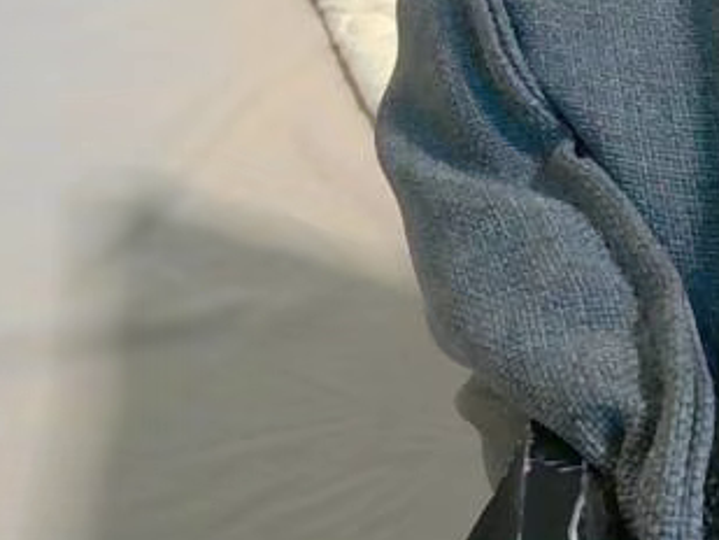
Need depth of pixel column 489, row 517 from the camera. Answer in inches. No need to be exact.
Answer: 3in
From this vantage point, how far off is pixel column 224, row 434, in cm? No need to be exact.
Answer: 45cm
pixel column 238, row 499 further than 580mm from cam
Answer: no
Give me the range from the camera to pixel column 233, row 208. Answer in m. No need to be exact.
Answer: 0.57m
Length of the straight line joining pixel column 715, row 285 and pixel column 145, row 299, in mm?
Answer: 435mm
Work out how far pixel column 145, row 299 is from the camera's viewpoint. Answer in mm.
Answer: 506mm
